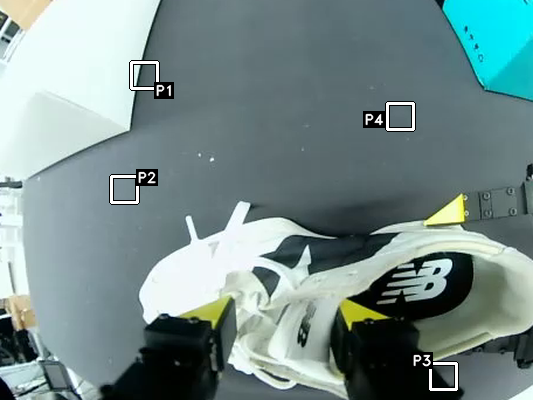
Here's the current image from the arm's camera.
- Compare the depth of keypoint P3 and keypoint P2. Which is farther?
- My answer is keypoint P2.
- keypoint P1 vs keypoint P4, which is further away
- Looks like keypoint P1.
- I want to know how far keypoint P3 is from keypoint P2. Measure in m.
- Around 0.41 m.
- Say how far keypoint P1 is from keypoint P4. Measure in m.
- Close to 0.30 m.
